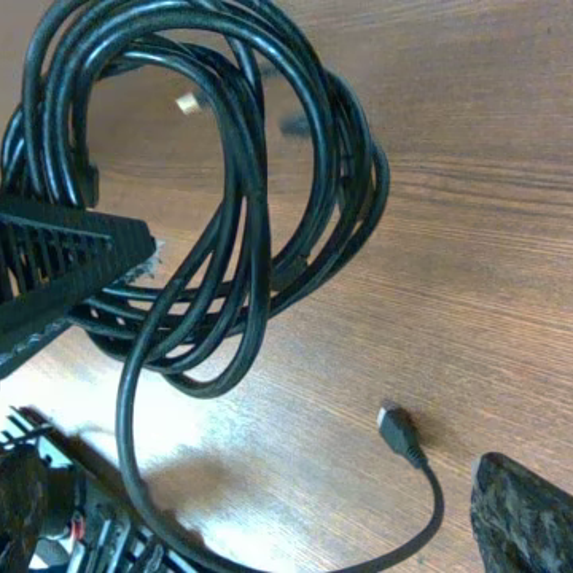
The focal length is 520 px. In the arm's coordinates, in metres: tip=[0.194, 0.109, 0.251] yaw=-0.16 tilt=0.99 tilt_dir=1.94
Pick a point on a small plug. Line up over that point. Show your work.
Small plug: pixel (400, 435)
Spot straight below the gripper: (549, 487)
Gap right in the image ≈ -0.081 m
Gap up in the image ≈ 0.032 m
Image right, in the arm's axes = (cos(yaw), sin(yaw)) = (cos(-0.16), sin(-0.16)) = (0.987, -0.159)
Image up, in the arm's axes = (-sin(yaw), cos(yaw)) = (0.159, 0.987)
Move = gap right × image right + gap up × image up = -0.081 × (0.987, -0.159) + 0.032 × (0.159, 0.987) = (-0.075, 0.044) m
Target = tip + move = (0.194, 0.109) + (-0.075, 0.044) = (0.119, 0.153) m
Distance to move = √((-0.075)² + 0.044²) = 0.087 m
Lined up already (within 0.02 m)? 0.087 ≥ 0.02, so no
